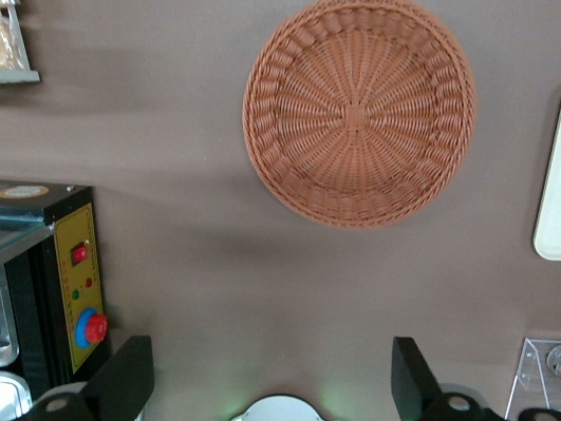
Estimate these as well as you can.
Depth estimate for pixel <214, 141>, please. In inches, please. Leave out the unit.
23.4
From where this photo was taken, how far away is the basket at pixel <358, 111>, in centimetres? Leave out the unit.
55.0
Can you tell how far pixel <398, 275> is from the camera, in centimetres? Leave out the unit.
63.3
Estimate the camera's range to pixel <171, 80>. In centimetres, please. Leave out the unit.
57.3
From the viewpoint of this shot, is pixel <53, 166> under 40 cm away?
No
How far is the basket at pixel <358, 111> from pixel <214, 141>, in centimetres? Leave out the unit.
20.7
